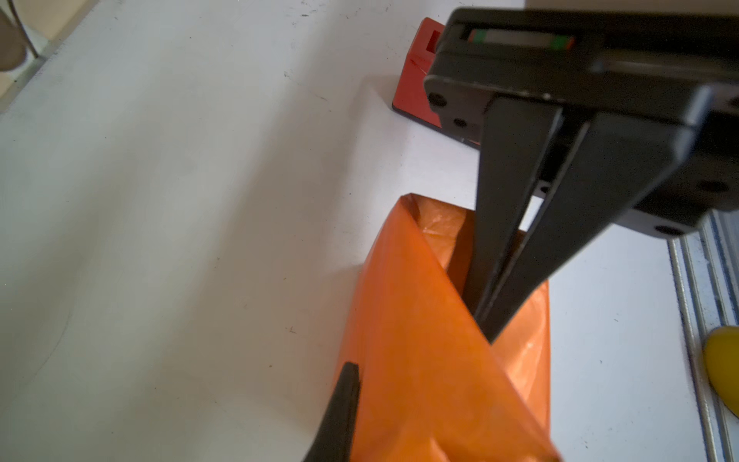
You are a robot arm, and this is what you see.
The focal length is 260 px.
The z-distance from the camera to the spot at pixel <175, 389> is 19.4 centimeters.
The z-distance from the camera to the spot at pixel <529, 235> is 7.5 centimeters.
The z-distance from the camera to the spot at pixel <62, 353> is 19.2 centimeters.
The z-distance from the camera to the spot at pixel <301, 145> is 27.2 centimeters.
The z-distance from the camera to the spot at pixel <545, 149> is 7.1 centimeters.
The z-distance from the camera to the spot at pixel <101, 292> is 20.7 centimeters.
